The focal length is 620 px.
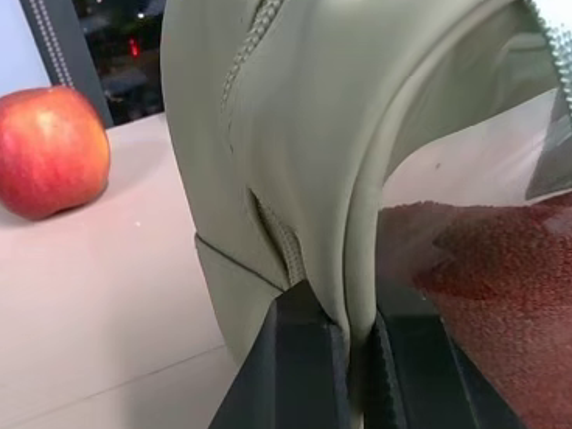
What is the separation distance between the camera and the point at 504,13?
2.95 inches

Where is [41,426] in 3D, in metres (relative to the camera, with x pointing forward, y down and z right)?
(0.229, 0.081, -0.094)

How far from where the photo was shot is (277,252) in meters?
0.119

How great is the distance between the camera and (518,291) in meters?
0.127

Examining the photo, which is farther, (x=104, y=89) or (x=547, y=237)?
(x=104, y=89)

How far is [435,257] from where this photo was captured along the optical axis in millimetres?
129

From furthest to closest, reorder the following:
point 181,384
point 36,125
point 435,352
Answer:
point 36,125 → point 181,384 → point 435,352

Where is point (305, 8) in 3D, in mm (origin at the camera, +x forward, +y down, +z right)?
(93, -30, 3)

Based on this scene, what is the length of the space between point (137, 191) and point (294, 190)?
1.190 ft

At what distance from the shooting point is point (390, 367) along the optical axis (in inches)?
2.77

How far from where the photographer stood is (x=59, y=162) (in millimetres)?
395

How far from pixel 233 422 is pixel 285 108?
0.153ft

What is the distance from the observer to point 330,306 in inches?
3.10

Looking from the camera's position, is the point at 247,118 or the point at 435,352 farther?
the point at 247,118

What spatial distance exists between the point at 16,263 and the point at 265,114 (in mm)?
310

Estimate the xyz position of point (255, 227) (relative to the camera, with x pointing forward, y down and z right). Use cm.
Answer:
(12.1, 0.3, -0.6)

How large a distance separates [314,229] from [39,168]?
35.2cm

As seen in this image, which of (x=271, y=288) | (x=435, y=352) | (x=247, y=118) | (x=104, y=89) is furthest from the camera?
(x=104, y=89)

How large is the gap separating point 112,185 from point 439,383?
407 mm

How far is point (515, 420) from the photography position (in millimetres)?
69

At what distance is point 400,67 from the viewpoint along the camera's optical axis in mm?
73

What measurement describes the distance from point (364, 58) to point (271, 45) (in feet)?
0.101

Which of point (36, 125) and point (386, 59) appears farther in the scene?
point (36, 125)
